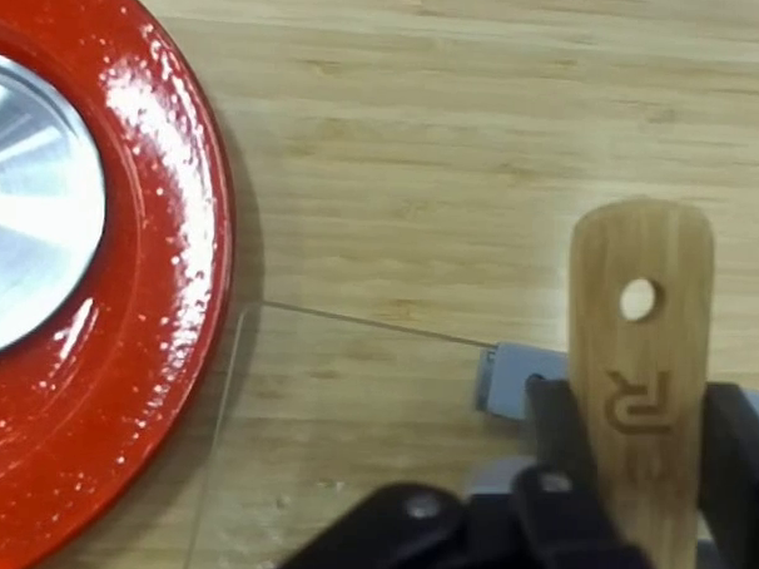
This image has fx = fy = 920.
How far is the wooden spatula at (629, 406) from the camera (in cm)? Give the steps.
Real span: about 2.1 cm
Opposite edges: (579, 404), (700, 410)
Span in the image = sqrt((700 - 579)^2 + (410 - 404)^2) = 121 px
Distance = focal length * real span / span in the image = 920 * 2.1 / 121 = 16.0 cm
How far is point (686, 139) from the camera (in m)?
0.370
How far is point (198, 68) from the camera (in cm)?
35.1
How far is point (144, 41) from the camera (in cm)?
32.7
